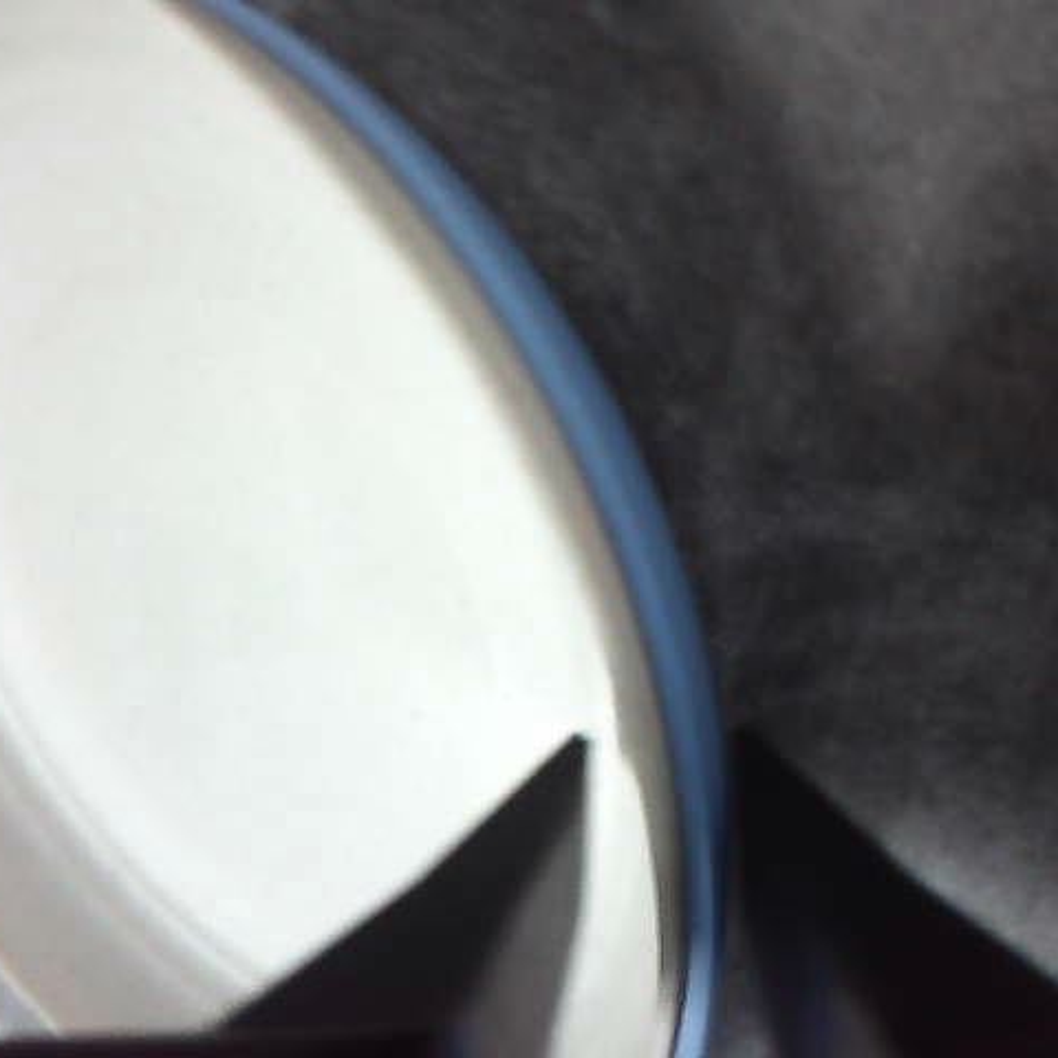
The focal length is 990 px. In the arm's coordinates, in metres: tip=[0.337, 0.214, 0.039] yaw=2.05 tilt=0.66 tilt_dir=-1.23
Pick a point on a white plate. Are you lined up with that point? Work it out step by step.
White plate: at (223, 554)
Going straight down, the gripper lands at: (664, 764)
Error right in the picture ~ -0.083 m
Error up in the picture ~ 0.012 m
Picture right, in the arm's axes = (cos(yaw), sin(yaw)) = (cos(2.05), sin(2.05)) = (-0.461, 0.887)
Picture up, in the arm's axes = (-sin(yaw), cos(yaw)) = (-0.887, -0.461)
Move = error right * picture right + error up * picture up = -0.083 * (-0.461, 0.887) + 0.012 * (-0.887, -0.461) = (0.028, -0.079) m
Target = tip + move = (0.337, 0.214) + (0.028, -0.079) = (0.365, 0.135) m
Distance to move = sqrt(0.028**2 + (-0.079)**2) = 0.084 m
Lined up (within 0.02 m)? 0.084 >= 0.02, so no
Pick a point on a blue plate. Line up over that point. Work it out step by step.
Blue plate: at (640, 541)
Going straight down, the gripper lands at: (664, 764)
Error right in the picture ~ -0.004 m
Error up in the picture ~ 0.028 m
Picture right, in the arm's axes = (cos(yaw), sin(yaw)) = (cos(2.05), sin(2.05)) = (-0.461, 0.887)
Picture up, in the arm's axes = (-sin(yaw), cos(yaw)) = (-0.887, -0.461)
Move = error right * picture right + error up * picture up = -0.004 * (-0.461, 0.887) + 0.028 * (-0.887, -0.461) = (-0.023, -0.016) m
Target = tip + move = (0.337, 0.214) + (-0.023, -0.016) = (0.314, 0.198) m
Distance to move = sqrt((-0.023)**2 + (-0.016)**2) = 0.028 m
Lined up to begin with (within 0.02 m)? 0.028 >= 0.02, so no
